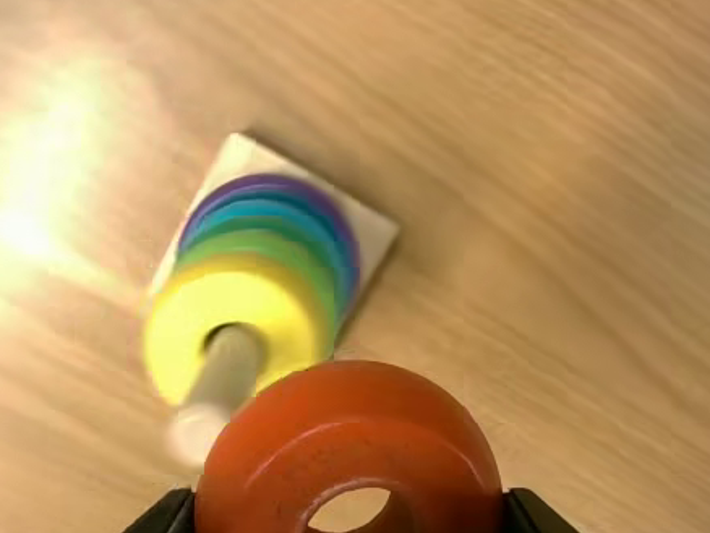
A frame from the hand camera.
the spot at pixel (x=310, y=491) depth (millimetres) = 81
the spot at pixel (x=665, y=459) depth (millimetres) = 338
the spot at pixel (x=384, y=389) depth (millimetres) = 86
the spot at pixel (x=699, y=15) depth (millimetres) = 291
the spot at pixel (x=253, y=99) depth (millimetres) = 286
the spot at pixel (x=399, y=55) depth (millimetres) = 286
